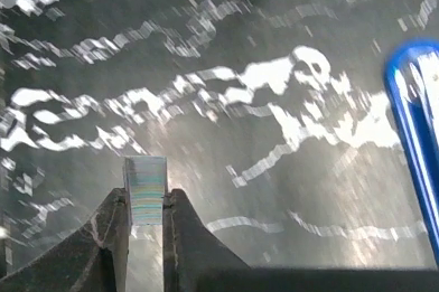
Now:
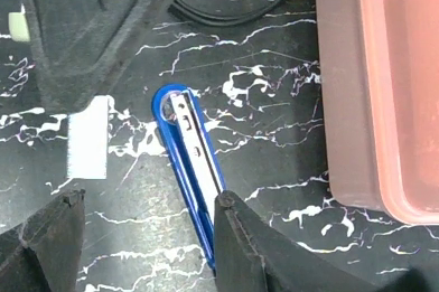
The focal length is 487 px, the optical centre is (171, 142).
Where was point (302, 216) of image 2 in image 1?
out of view
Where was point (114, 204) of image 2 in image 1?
[319, 208]
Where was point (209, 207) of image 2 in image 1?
out of view
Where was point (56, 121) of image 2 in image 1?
[245, 87]
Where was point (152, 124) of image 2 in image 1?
[383, 101]
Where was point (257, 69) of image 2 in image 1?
out of view
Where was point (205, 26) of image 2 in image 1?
out of view
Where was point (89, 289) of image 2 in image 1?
out of view
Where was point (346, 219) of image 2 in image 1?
out of view
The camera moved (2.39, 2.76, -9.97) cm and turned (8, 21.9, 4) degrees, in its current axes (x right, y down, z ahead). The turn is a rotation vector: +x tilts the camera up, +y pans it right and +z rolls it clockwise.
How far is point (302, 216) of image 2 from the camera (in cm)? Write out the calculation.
In image 1: out of view, so can't triangulate
Estimated depth ≈ 40.8 cm
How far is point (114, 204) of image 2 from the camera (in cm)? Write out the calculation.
In image 1: (319, 208)
Lens distortion: small
Corrected for the turn = (319, 208) rotated by (-8, -21.9, -4) degrees = (136, 271)
Disparity in y = 271 - 204 = 67 px
Pixels from centre = 271 - 142 = 129 px
Depth = (focal length · move down - pixels from centre · move ahead) / disparity = (487 · 2.76 - 129 · (-9.97)) / 67 = (1344.12 - (-1286.13)) / 67 = 2630.25 / 67 = 39.3 cm
